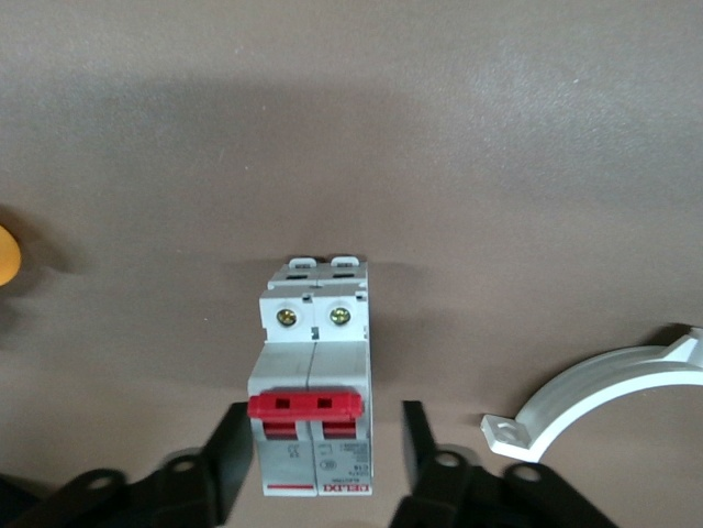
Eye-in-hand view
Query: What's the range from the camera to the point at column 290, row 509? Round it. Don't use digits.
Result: Twenty-two centimetres.
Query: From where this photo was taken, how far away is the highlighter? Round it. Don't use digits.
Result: No highlighter in this image.
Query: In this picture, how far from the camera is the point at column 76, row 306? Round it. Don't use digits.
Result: Eighteen centimetres.
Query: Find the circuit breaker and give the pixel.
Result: column 312, row 386
